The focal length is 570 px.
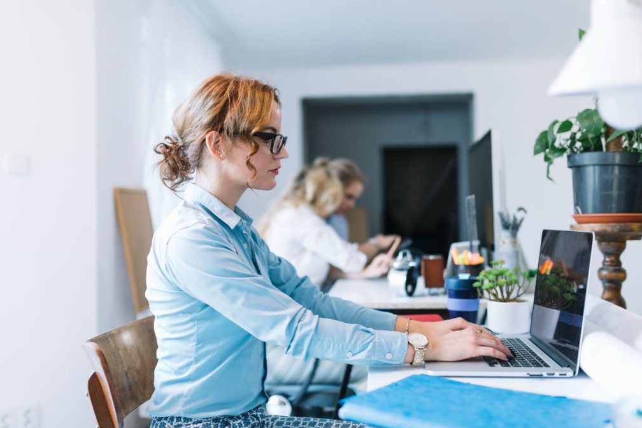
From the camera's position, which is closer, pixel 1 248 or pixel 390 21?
pixel 1 248

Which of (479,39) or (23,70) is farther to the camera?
(479,39)

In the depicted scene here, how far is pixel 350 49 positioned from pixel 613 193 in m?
4.18

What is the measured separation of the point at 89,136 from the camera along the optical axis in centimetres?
246

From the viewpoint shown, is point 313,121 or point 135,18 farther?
point 313,121

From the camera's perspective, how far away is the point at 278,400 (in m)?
2.21

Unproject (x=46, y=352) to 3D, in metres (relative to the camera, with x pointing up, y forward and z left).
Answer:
(-0.56, 2.32, 1.12)

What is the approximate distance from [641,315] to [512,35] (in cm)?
417

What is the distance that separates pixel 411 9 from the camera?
4.20 meters

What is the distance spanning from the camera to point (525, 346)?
132 centimetres

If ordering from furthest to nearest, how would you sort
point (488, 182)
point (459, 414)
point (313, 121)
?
point (313, 121)
point (488, 182)
point (459, 414)

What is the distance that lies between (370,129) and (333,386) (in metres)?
6.01

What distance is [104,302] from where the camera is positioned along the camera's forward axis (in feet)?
8.35

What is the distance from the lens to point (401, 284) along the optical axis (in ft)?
8.44

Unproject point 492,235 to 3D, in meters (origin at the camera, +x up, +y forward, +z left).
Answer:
(-0.08, 2.16, -0.65)

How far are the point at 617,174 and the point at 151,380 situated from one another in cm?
129

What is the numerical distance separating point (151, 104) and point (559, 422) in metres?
2.91

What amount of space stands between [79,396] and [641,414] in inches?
89.8

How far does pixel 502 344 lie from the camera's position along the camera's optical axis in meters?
1.30

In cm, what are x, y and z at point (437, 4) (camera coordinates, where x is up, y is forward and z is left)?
(150, 408, -83)

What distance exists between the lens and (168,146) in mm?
1412

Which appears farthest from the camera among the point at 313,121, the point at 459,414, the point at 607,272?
the point at 313,121

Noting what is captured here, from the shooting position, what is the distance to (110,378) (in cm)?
124
